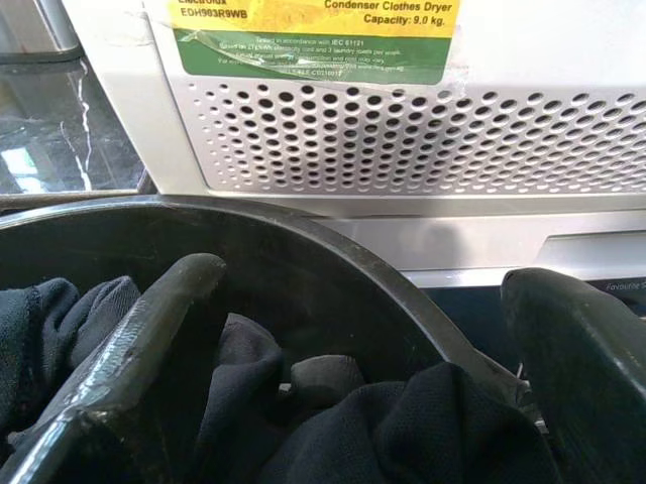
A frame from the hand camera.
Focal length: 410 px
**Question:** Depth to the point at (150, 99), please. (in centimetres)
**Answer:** Approximately 15.0 cm.

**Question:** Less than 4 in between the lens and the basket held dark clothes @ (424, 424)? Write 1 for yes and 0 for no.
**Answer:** 1

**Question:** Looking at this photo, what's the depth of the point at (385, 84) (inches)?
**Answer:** About 5.2 in from the camera.

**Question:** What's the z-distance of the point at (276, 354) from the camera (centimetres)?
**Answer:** Looks like 15.2 cm.

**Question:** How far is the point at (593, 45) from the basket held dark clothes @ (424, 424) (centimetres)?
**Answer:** Approximately 11.9 cm.

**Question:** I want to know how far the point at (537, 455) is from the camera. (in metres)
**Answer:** I'd say 0.078 m.

